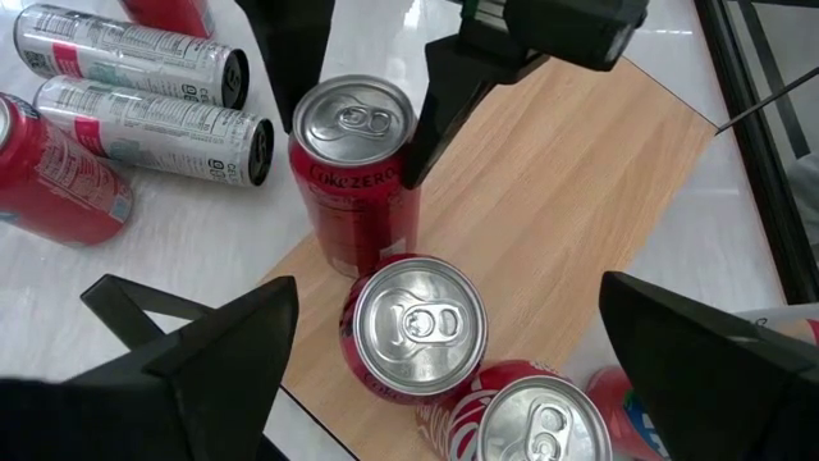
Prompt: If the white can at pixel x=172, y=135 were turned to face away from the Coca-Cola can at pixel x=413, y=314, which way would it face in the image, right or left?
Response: Left.

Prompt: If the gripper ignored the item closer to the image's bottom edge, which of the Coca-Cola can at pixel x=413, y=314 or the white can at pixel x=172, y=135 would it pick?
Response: The white can.

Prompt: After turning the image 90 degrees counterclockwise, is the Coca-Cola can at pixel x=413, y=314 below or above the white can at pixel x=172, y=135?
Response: Above.

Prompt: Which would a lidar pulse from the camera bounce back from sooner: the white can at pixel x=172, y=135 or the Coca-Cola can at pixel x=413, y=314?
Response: The Coca-Cola can.

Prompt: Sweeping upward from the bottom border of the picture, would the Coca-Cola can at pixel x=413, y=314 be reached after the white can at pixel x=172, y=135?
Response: No.

